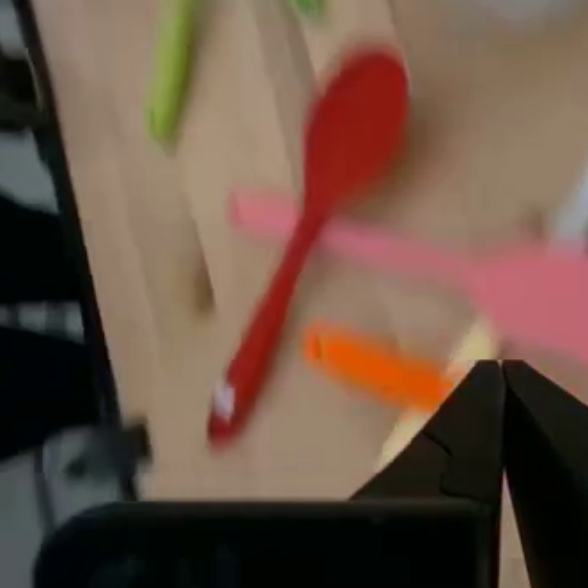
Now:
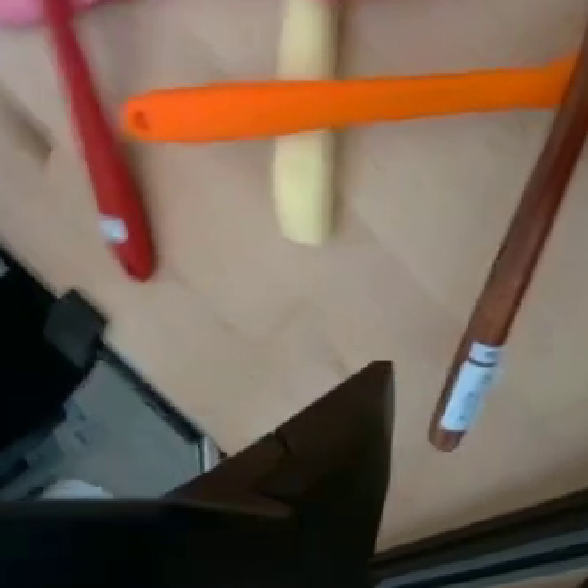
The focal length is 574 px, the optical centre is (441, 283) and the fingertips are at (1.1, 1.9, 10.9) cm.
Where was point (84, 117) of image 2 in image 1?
[268, 317]
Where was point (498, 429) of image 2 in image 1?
out of view
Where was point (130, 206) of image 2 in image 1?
[248, 385]
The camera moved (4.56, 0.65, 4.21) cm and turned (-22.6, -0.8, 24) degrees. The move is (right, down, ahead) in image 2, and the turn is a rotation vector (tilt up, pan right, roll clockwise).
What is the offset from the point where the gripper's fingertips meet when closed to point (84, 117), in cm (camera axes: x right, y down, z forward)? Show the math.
Same point in image 1: (268, 317)
Lens distortion: small
Without the rotation = (268, 317) rotated by (22.6, 0.8, -24) degrees = (253, 161)
Disparity in x = 253 − 84 = 169 px
Pixels from centre = 253 − 441 = -188 px
Depth = (focal length × move right − pixels from centre × move ahead) ÷ disparity = (574 × 4.56 − (-188) × 4.21) ÷ 169 = (2617.44 − (-791.48)) ÷ 169 = 3408.92 ÷ 169 = 20.2 cm
Right of the camera = (x − centre x) × depth ÷ focal length = (84 − 441) × 20.2 ÷ 574 = -12.6 cm
Down from the camera = (y − centre y) × depth ÷ focal length = (117 − 283) × 20.2 ÷ 574 = -5.8 cm
From the fingertips = (right, down, depth) − fingertips = (-12.6, -5.8, 20.2) − (1.1, 1.9, 10.9) = (-13.7, -7.7, 9.3) cm
If I closed now, would that point be between the fingertips? no
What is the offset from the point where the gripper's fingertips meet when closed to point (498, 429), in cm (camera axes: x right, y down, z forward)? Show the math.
Same point in image 1: out of view, so can't triangulate
Depth ≈ 22.4 cm
Right of the camera = (x − centre x) × depth ÷ focal length = (498 − 441) × 22.4 ÷ 574 = 2.2 cm
Down from the camera = (y − centre y) × depth ÷ focal length = (429 − 283) × 22.4 ÷ 574 = 5.7 cm
From the fingertips = (right, down, depth) − fingertips = (2.2, 5.7, 22.4) − (1.1, 1.9, 10.9) = (1.1, 3.8, 11.5) cm
If I closed now, would that point be between the fingertips? no
